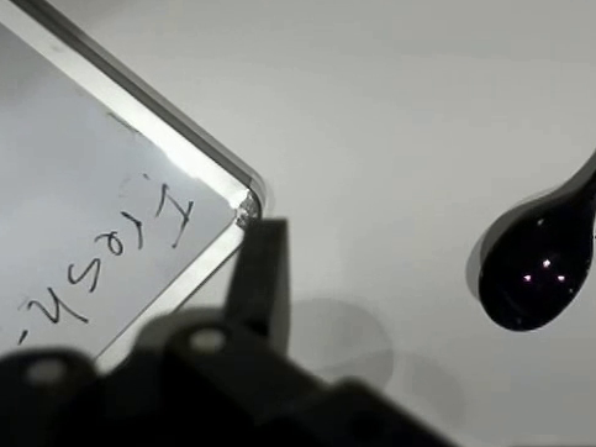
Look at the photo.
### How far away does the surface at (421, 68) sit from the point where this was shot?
around 44.4 cm

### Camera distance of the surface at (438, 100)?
around 45.2 cm

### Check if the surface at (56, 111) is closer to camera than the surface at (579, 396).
yes

